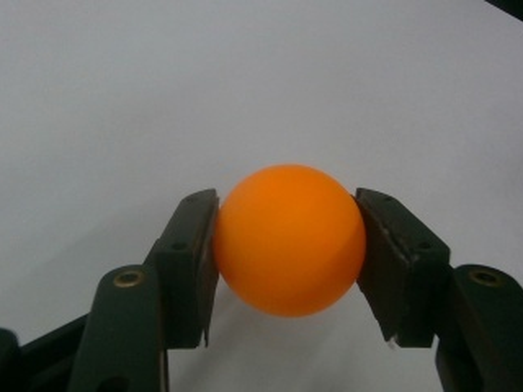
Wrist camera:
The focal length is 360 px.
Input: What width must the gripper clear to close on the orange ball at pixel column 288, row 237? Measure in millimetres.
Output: 35 mm
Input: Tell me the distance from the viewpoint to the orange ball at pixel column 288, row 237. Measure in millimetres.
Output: 76 mm
